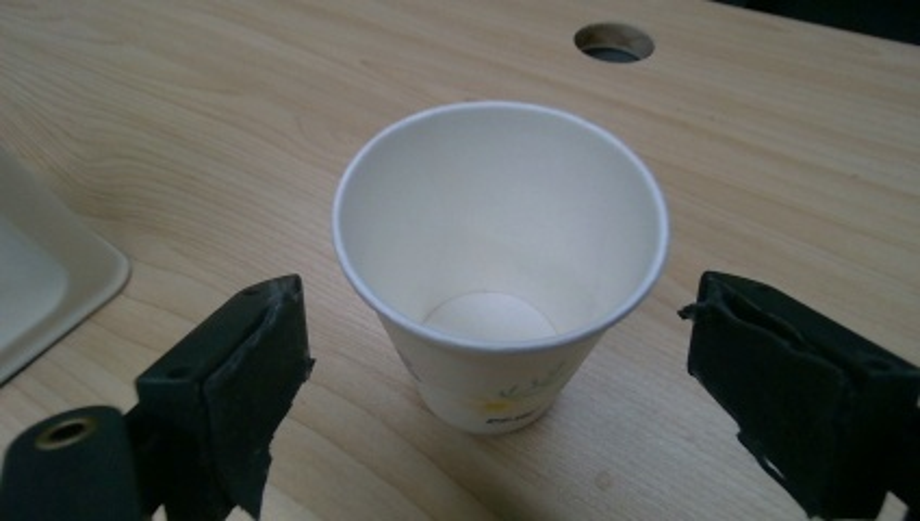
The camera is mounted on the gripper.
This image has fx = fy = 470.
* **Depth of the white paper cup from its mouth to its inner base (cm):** 8.2
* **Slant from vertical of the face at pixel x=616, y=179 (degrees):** 9
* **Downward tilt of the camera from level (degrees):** 53
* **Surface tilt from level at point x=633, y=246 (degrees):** 83
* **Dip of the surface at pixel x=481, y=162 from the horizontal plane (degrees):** 81
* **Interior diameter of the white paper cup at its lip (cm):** 6.6
